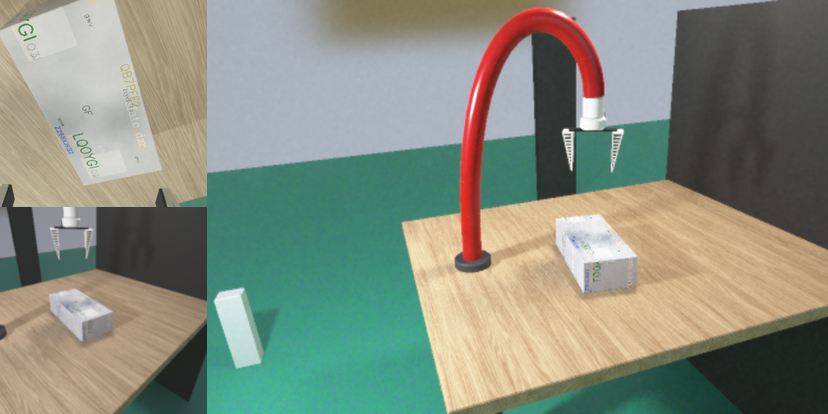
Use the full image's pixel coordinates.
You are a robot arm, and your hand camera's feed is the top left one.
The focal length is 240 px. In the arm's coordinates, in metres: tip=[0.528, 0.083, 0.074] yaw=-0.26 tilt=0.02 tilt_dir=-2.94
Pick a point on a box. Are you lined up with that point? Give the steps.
Box: at (85, 82)
Where the gripper would land: (89, 77)
Gap right in the picture: about -0.005 m
Gap up in the picture: about -0.005 m
Picture right, in the arm's axes = (cos(yaw), sin(yaw)) = (cos(-0.26), sin(-0.26)) = (0.966, -0.257)
Picture up, in the arm's axes = (-sin(yaw), cos(yaw)) = (0.257, 0.966)
Move = gap right * picture right + gap up * picture up = -0.005 * (0.966, -0.257) + (-0.005) * (0.257, 0.966) = (-0.006, -0.004) m
Goal = tip + move = (0.528, 0.083) + (-0.006, -0.004) = (0.522, 0.079) m
Distance to move = sqrt((-0.006)^2 + (-0.004)^2) = 0.007 m
Lined up (within 0.02 m)? 0.007 < 0.02, so yes
